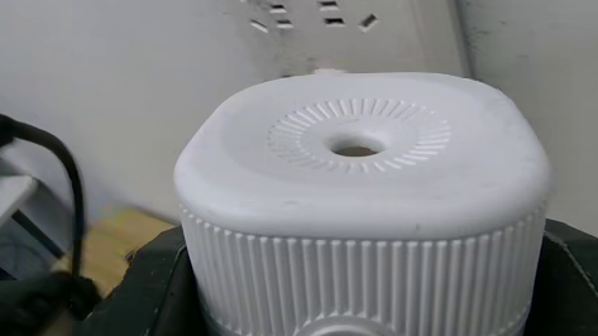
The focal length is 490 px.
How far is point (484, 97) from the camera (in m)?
0.091
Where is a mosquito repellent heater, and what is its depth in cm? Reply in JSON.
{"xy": [363, 210], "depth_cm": 6.1}
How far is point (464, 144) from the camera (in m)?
0.076
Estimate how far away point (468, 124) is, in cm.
8.3
